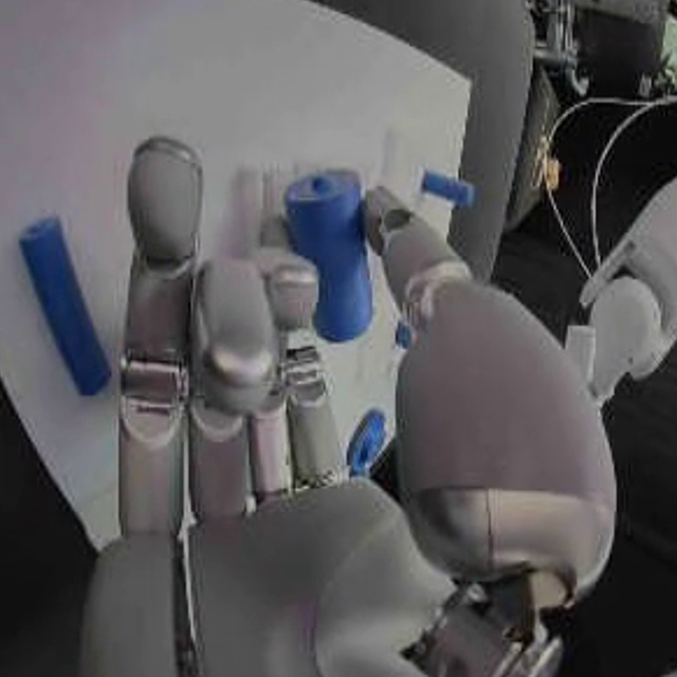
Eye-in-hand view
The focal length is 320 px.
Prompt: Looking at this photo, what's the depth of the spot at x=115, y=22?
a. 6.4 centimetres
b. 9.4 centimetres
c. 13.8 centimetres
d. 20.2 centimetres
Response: a. 6.4 centimetres

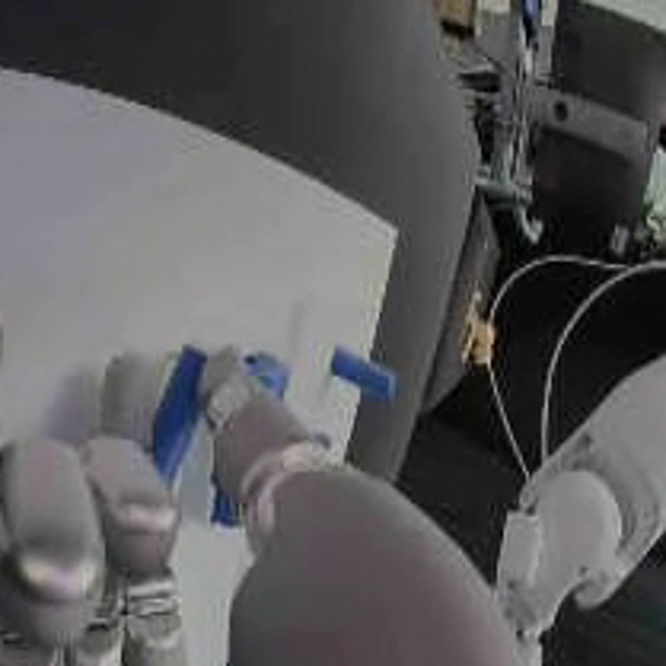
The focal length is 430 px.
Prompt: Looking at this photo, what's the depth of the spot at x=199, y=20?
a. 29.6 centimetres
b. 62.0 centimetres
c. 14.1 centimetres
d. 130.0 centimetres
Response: c. 14.1 centimetres

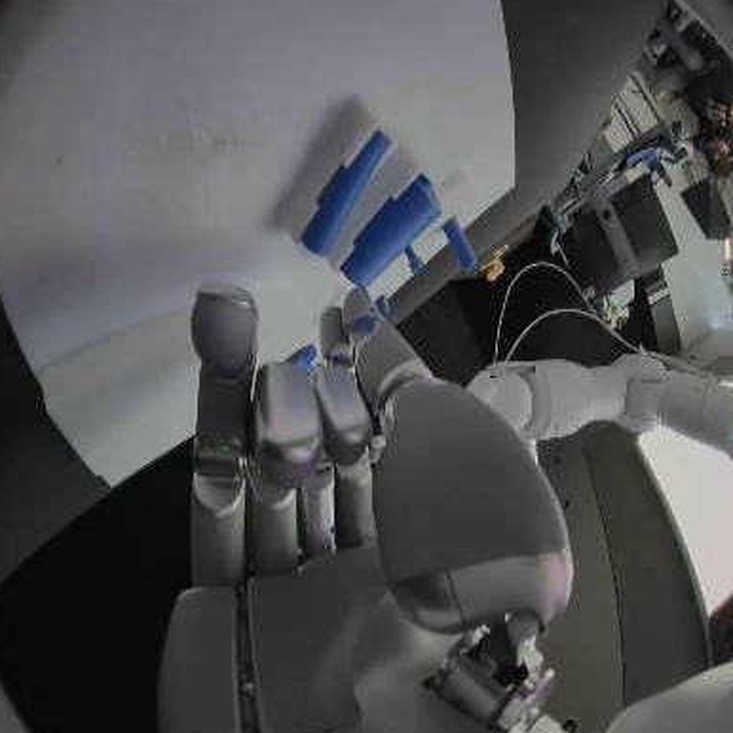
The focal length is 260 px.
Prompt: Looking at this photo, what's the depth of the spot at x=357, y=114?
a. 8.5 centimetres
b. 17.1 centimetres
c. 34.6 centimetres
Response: a. 8.5 centimetres

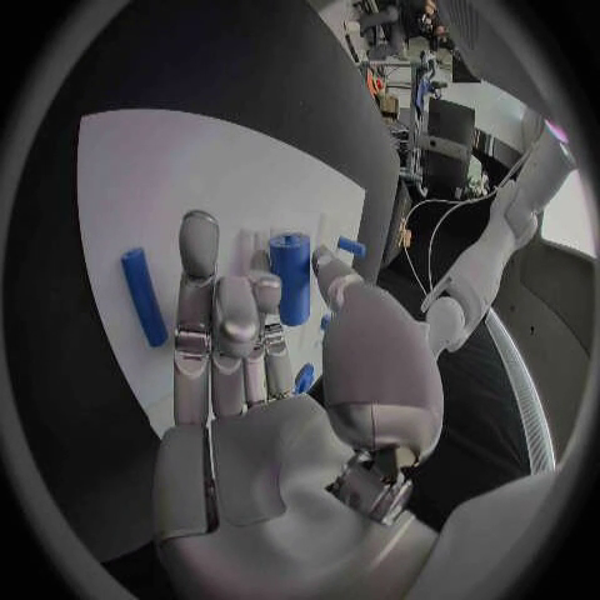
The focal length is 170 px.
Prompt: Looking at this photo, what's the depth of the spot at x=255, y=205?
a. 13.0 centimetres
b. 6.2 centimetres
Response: a. 13.0 centimetres

